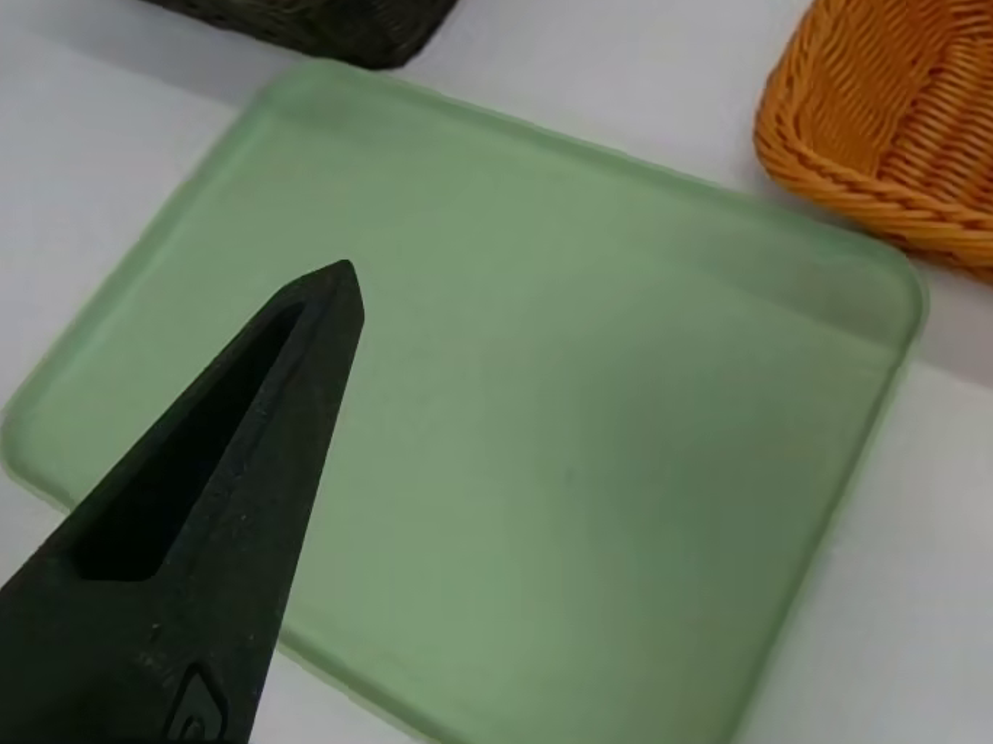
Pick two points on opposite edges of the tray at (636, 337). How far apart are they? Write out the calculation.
Real span ≈ 27.3 cm
Opposite edges: (322, 674), (570, 140)
Span in pixels = √((570 − 322)² + (674 − 140)²) = 589 px
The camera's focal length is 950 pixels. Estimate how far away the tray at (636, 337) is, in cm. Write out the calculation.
Distance from the camera = focal length × real span / span in pixels = 950 × 27.3 / 589 = 44.0 cm
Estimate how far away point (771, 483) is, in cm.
38.5
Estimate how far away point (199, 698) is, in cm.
7.5
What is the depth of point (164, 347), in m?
0.47
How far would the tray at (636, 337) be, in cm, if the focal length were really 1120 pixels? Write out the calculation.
Distance from the camera = focal length × real span / span in pixels = 1120 × 27.3 / 589 = 51.9 cm
